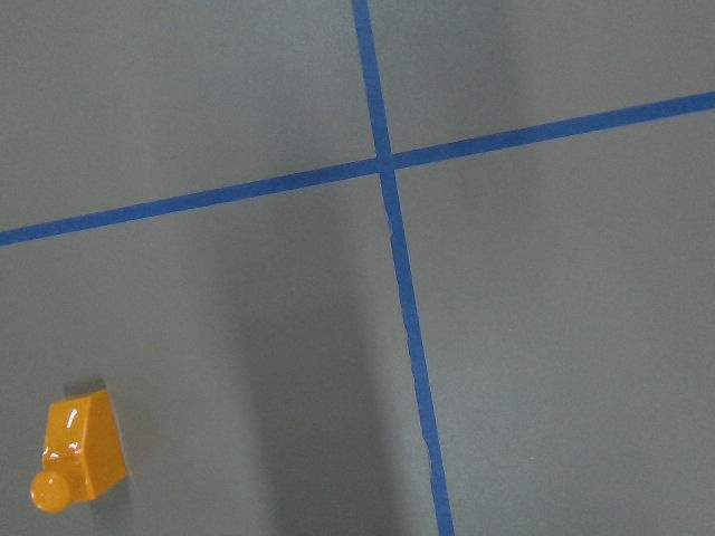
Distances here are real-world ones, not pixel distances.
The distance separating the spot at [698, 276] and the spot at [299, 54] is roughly 28.2 centimetres.
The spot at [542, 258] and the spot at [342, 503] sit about 20.6 centimetres from each other.
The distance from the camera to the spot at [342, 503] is 34.3 centimetres.
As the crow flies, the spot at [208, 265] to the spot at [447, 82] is 19.5 centimetres.
